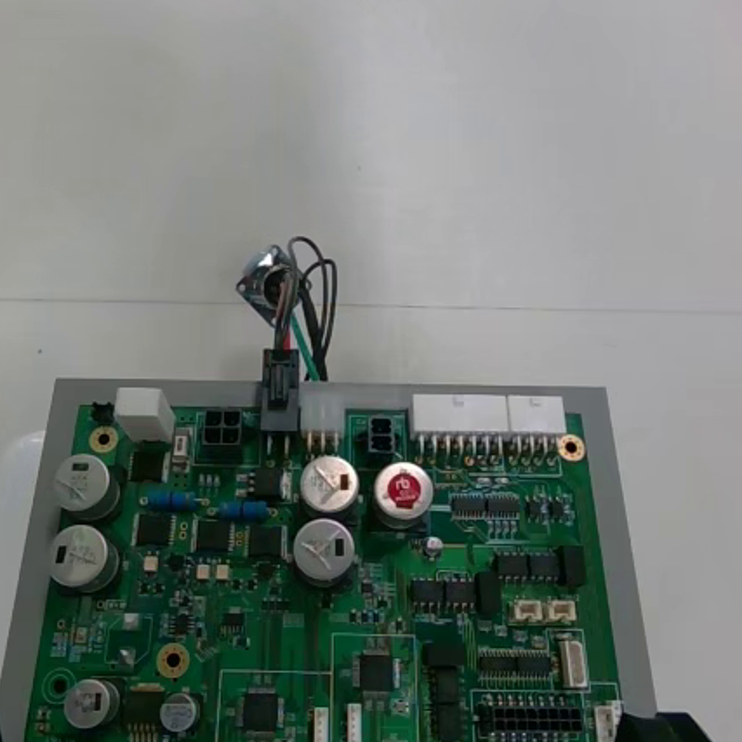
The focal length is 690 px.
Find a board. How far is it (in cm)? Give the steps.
Position in the image: (390, 725)
Edges: (40, 648), (615, 659)
Size in pixels = √((615 - 40)² + (659 - 648)²) = 575 px
Actual size ≈ 17.2 cm
Distance from the camera = focal length × actual size / size in pixels = 690 × 17.2 / 575 = 20.6 cm
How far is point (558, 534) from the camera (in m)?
0.22
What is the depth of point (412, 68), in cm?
51.1
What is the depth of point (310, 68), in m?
0.51
